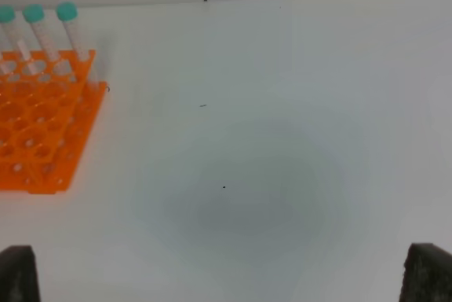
> what sideways move puts the gripper in line with the teal cap at (x=67, y=9)? (Unit: centimetres) Number only. Count right as positive.
-14.4
> Which way, up or down in its own camera frame, should the end effector shift to point directly at the teal cap at (x=67, y=9)?
up
> How far forward, along the gripper's axis, is the teal cap at (x=67, y=9) from the tips of the jaws? (Unit: centimetres) Number only.
42.0
